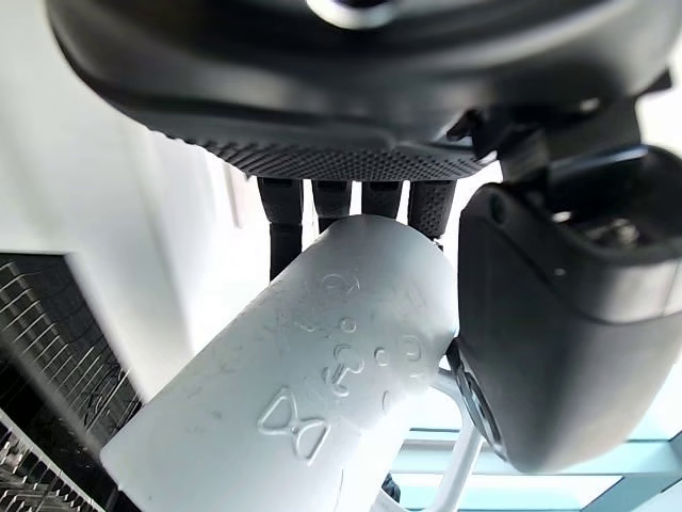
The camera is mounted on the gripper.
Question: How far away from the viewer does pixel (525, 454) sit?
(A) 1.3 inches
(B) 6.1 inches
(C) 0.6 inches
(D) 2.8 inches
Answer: D

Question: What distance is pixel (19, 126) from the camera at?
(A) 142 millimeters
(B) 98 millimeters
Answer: A

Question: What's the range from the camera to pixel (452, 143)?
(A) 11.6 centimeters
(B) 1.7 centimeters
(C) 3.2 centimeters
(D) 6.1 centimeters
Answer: D

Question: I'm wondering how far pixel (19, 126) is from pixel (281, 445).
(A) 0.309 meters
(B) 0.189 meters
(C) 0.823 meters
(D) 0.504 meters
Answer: B

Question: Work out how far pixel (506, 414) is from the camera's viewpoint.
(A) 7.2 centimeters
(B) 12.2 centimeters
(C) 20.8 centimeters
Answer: A

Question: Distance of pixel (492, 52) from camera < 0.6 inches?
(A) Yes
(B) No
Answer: B

